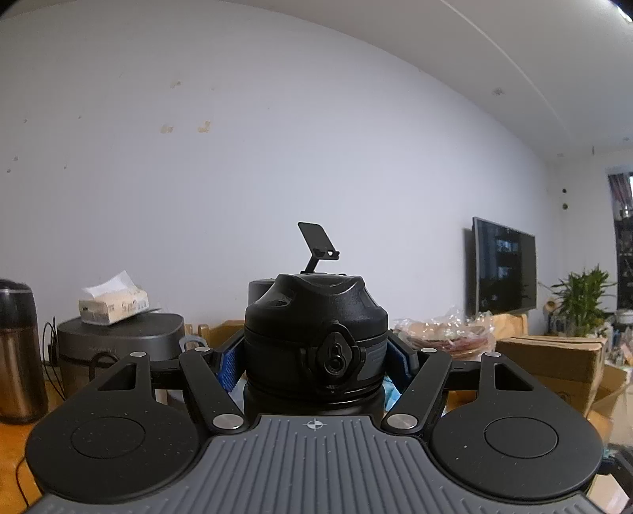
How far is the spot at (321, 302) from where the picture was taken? 105 millimetres
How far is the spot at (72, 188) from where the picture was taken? 705 millimetres
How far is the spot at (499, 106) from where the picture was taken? 1695 millimetres
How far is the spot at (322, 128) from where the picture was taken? 1129 millimetres
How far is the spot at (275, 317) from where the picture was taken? 105 millimetres
